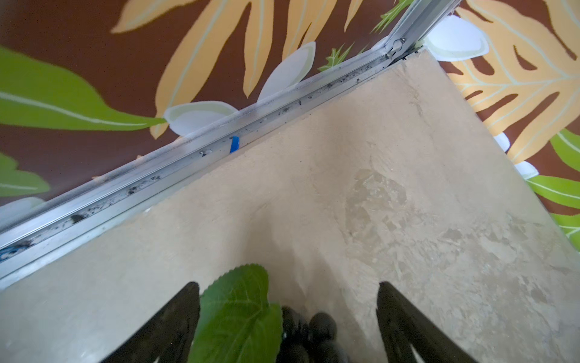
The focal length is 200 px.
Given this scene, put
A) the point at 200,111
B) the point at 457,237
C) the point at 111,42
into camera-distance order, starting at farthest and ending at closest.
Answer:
the point at 457,237, the point at 200,111, the point at 111,42

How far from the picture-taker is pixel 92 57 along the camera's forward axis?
95 mm

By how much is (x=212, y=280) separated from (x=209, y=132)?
0.448 ft

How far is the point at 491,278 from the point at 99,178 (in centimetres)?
37.8

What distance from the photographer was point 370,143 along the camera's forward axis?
207 mm

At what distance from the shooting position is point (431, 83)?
10.05 inches

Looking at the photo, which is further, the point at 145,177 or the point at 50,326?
the point at 145,177

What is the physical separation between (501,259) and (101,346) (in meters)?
0.344

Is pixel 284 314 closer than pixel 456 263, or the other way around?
pixel 284 314

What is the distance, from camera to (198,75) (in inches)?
5.71

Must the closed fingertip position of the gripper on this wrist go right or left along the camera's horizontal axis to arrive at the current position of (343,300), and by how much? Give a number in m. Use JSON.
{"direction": "right", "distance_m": 0.044}

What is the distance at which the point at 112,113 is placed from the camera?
0.128 m

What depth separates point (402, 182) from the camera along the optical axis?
20.4 cm

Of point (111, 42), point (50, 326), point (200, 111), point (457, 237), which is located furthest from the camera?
point (457, 237)

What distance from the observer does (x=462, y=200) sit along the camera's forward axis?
21.9 centimetres

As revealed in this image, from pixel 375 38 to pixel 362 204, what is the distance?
9.12 inches

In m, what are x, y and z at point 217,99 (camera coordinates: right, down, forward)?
(-0.063, -0.067, 0.182)

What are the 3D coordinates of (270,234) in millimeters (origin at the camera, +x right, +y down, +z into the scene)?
(-14, 40, 159)

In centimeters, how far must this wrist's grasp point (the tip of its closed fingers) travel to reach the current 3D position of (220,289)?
6.1

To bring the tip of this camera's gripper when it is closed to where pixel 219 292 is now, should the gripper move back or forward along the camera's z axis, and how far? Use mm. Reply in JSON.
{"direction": "forward", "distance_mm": 37}

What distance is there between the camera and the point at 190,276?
0.138m

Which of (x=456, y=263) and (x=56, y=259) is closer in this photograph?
(x=56, y=259)

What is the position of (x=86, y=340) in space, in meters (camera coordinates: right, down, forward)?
(-0.118, 0.088, 0.118)

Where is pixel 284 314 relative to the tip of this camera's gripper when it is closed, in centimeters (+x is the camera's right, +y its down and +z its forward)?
(-0.2, 2.5, 2.8)

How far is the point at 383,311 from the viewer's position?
0.090 m

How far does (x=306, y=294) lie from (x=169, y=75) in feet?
0.561

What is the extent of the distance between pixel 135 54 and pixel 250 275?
13.7cm
